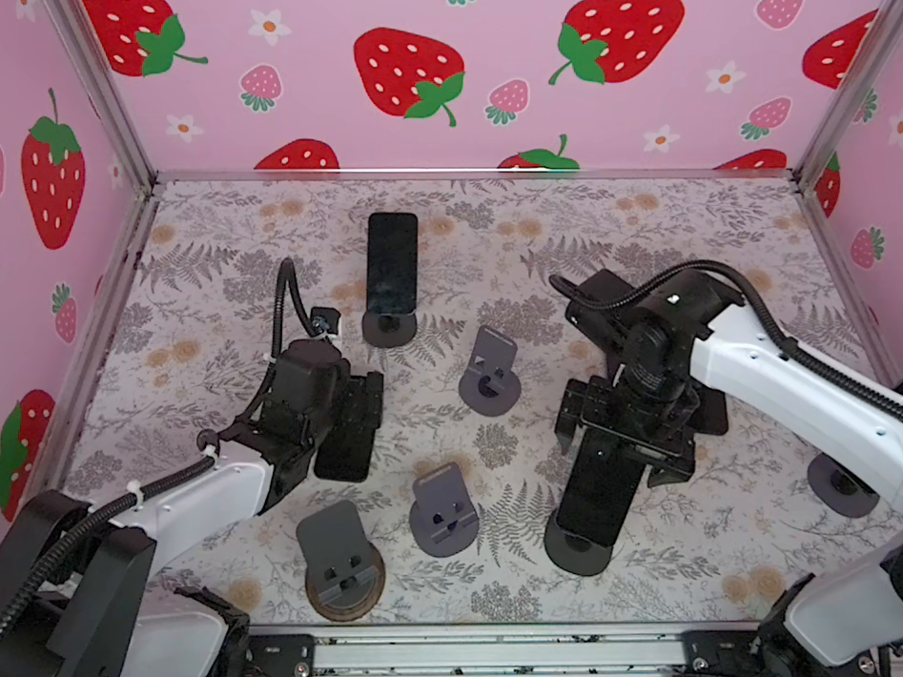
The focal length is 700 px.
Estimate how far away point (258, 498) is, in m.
0.619
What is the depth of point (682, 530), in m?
0.855
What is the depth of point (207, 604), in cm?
67.3
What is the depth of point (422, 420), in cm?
94.3
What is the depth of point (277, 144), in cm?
121.7
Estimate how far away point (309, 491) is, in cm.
88.4
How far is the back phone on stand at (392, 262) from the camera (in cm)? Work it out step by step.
Real span ≈ 14.0 cm
Endpoints: (392, 213), (392, 312)
Span in the image = 312 - 213 = 99 px
Distance = focal length · real span / span in the image = 700 · 14.0 / 99 = 99.0 cm
